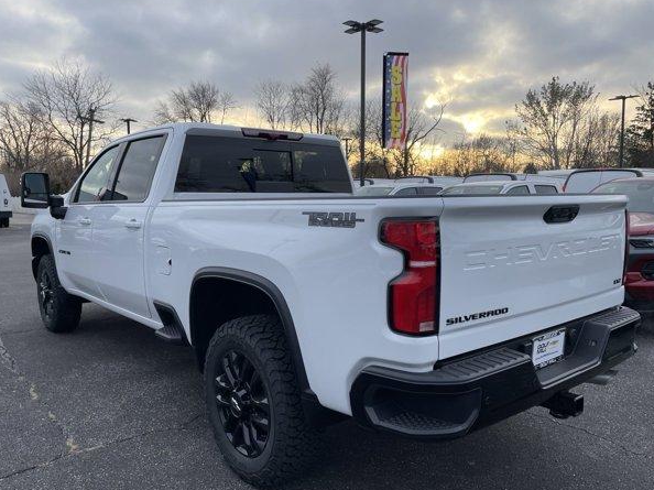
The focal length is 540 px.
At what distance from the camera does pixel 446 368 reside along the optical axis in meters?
2.05

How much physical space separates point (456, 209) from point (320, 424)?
1164 mm

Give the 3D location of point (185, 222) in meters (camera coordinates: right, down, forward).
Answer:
(-0.83, -0.13, 3.15)

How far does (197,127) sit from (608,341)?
114 inches

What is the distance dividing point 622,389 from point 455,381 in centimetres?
286

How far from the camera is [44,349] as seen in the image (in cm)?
506

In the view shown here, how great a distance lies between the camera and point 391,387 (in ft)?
6.55

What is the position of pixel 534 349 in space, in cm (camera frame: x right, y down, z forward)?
(93, 47, 241)

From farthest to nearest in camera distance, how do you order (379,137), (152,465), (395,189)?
1. (379,137)
2. (395,189)
3. (152,465)

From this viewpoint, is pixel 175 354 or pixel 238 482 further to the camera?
pixel 175 354

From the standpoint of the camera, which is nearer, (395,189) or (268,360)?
(268,360)

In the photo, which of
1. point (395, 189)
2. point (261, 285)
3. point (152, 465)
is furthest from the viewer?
point (395, 189)

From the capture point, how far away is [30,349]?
505cm

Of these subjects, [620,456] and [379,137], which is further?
[379,137]

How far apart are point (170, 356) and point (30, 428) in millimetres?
1547

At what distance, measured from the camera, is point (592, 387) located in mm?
4142

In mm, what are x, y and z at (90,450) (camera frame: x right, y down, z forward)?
(-1381, 1204, 3148)

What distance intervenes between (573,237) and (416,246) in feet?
3.42

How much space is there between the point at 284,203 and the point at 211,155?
61.9 inches

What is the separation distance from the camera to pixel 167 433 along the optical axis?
11.1 feet

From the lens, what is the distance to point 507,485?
2.80 metres

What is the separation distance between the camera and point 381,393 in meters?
2.11

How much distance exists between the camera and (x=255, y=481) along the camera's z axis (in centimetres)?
268
